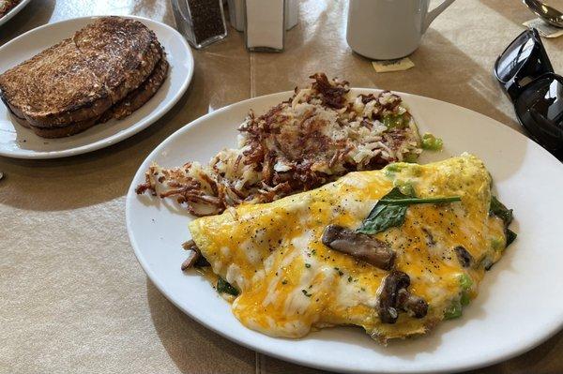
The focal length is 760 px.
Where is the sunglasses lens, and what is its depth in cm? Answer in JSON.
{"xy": [515, 56], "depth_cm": 64.3}
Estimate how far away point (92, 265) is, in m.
0.535
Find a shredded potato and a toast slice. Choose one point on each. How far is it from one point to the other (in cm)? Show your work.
Shredded potato: pixel (294, 149), depth: about 56.8 cm
Toast slice: pixel (114, 111), depth: about 61.8 cm
Gap in the image plane: about 14.9 cm
Depth gap = 61.8 - 56.8 = 5.0 cm
Straight-line distance = sqrt(gap in the image plane^2 + depth gap^2) = sqrt(14.9^2 + 5.0^2) = 15.7 cm
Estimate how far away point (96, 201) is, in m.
0.576
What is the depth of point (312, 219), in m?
0.487
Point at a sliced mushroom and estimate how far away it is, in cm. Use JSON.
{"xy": [358, 246], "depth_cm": 46.8}
